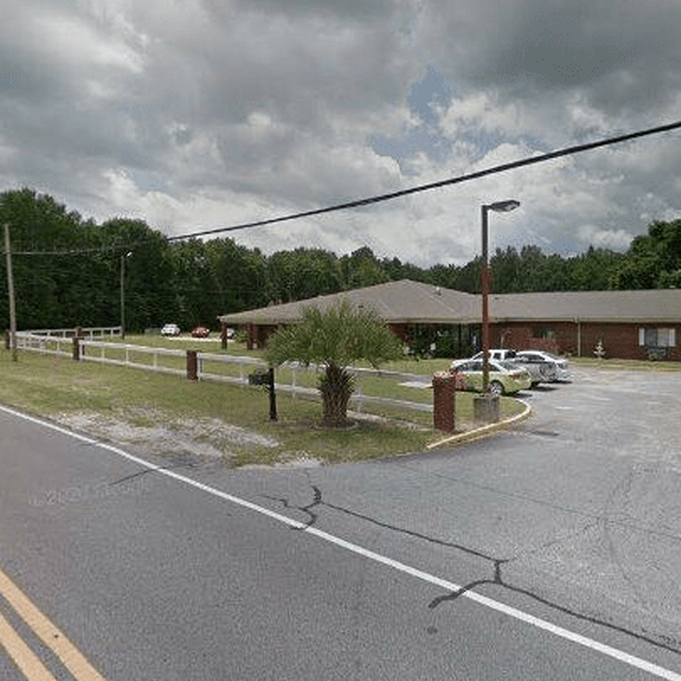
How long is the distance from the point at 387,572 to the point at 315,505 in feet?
7.99

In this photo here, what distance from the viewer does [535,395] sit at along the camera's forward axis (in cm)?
2081

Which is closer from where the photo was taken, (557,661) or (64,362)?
(557,661)

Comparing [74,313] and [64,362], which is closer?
[64,362]

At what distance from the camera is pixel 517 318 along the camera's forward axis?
130 feet

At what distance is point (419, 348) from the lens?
35005 mm

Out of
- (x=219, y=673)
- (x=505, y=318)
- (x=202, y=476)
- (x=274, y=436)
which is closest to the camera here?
(x=219, y=673)

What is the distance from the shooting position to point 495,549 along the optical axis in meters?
6.54

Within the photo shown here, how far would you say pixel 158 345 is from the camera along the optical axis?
44.7 metres

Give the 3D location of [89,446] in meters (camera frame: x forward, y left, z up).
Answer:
(11.96, 4.88, -2.07)

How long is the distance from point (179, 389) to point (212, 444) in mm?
8107

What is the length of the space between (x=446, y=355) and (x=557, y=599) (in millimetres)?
31249

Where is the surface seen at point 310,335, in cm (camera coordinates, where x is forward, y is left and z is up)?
(1334, 65, 12)

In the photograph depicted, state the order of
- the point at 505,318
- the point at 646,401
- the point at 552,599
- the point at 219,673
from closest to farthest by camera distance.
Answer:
the point at 219,673 → the point at 552,599 → the point at 646,401 → the point at 505,318

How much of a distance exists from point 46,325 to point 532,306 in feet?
199

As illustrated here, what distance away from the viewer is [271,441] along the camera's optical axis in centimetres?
1242

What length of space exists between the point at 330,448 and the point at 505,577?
6263mm

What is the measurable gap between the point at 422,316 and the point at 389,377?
46.6 ft

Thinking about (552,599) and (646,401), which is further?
(646,401)

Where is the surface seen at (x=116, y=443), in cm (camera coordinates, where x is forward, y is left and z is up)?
(1230, 450, -207)

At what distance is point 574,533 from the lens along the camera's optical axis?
22.8 feet

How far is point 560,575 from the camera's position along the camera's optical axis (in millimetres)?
5813

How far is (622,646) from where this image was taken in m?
4.47
